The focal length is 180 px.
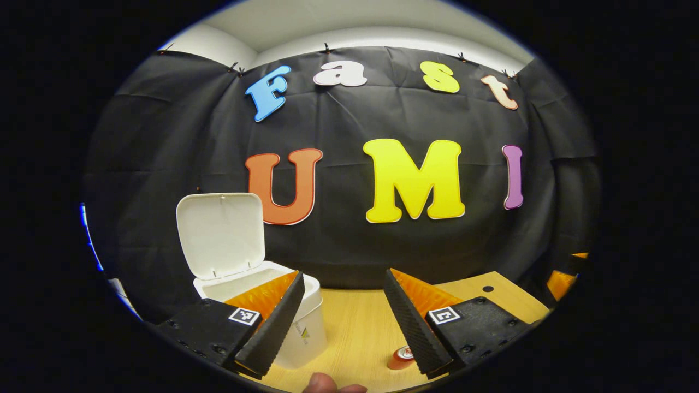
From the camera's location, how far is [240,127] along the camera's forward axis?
58.9 centimetres

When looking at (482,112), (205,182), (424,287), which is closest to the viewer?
(424,287)

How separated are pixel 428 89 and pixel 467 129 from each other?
0.24m

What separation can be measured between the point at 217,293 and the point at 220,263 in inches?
2.80

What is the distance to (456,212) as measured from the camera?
49.7cm

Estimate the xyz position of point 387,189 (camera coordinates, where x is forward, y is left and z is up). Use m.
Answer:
(0.528, -0.117, 0.043)

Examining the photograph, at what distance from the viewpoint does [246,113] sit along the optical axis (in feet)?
1.95

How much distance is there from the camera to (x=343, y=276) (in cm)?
57.0

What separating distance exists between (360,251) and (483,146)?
0.63 metres

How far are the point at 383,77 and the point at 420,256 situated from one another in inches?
31.44

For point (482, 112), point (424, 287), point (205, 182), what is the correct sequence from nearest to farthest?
point (424, 287) < point (482, 112) < point (205, 182)

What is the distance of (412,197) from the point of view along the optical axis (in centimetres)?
51.8

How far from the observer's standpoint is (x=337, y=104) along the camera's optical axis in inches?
21.94

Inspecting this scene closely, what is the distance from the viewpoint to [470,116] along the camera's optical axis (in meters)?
0.48

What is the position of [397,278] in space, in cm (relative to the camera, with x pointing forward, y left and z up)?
(12.0, -3.7, -6.8)

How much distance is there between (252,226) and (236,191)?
36.5cm

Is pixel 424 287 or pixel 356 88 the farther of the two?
pixel 356 88

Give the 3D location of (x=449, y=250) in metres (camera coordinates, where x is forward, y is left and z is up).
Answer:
(0.510, -0.343, -0.191)

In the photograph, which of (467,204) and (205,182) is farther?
(205,182)

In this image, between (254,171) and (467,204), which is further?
(254,171)

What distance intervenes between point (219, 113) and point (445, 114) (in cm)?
100.3

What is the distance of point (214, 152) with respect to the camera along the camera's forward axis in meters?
0.57

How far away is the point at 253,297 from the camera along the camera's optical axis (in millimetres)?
86
